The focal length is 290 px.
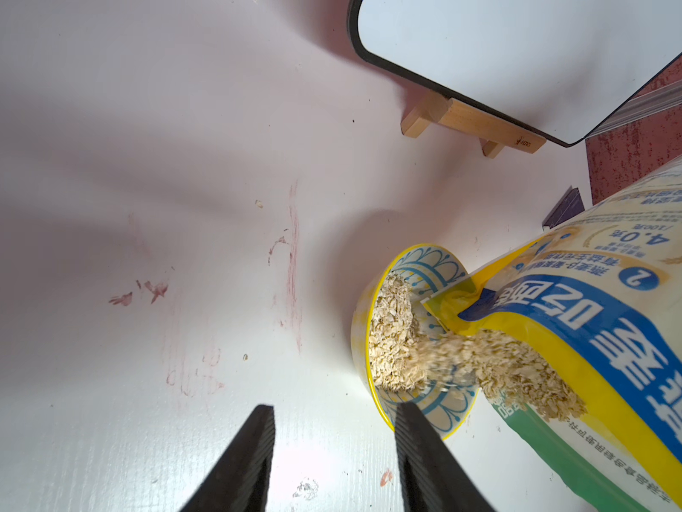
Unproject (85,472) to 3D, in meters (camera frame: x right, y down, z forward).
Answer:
(-0.115, 0.091, 0.127)

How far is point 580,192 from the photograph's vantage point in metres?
0.599

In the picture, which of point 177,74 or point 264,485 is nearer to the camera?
point 264,485

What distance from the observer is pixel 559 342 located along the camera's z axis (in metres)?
0.125

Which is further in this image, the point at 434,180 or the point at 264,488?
the point at 434,180

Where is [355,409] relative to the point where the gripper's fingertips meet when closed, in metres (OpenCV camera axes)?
(0.012, 0.058, 0.121)

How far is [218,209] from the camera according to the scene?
0.568ft

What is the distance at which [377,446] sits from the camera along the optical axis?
225mm

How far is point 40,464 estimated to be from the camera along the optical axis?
12.0 cm

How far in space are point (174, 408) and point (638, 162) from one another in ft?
3.050

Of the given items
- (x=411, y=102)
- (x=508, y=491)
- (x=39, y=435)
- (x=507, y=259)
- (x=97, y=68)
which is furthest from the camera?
(x=508, y=491)

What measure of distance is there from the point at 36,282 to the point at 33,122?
69mm

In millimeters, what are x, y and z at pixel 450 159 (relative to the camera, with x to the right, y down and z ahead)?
(125, -102, 329)

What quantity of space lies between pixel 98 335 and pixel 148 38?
154 millimetres

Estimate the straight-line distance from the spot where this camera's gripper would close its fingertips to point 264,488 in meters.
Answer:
0.027

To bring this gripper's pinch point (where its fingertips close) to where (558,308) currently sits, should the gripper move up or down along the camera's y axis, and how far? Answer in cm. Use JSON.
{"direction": "up", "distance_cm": 2.8}

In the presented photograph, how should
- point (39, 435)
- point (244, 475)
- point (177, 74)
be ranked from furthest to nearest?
point (177, 74)
point (39, 435)
point (244, 475)

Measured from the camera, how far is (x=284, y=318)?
0.190 metres

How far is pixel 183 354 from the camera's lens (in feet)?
0.505

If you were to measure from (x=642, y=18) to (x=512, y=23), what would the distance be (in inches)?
6.25

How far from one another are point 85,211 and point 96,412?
0.089m

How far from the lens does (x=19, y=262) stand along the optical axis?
4.80 inches

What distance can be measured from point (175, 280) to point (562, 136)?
18.40 inches

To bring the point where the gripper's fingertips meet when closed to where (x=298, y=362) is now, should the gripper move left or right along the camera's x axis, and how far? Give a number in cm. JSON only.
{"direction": "left", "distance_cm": 2.7}

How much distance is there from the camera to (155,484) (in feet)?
0.465

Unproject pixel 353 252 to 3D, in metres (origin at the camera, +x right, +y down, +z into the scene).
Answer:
(0.010, -0.002, 0.231)
